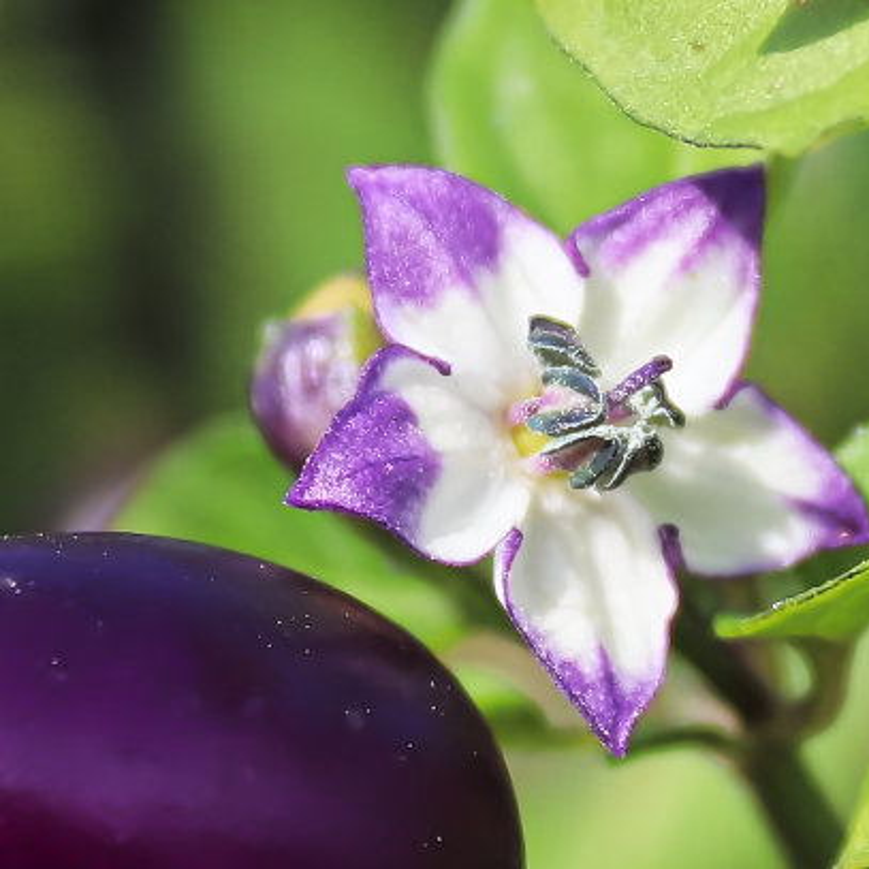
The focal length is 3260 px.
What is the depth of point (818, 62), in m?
0.12
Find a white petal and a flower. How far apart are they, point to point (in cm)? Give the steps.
White petal: at (592, 603), depth ≈ 12.8 cm
Flower: at (577, 415), depth ≈ 12.8 cm
Gap across the image ≈ 0.7 cm
Depth gap = 12.8 - 12.8 = 0.0 cm
Straight-line distance = sqrt(gap across the image^2 + depth gap^2) = sqrt(0.7^2 + 0.0^2) = 0.7 cm
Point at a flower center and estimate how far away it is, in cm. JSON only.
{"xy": [590, 413], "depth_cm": 12.7}
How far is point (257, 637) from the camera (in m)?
0.12
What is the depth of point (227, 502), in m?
0.17
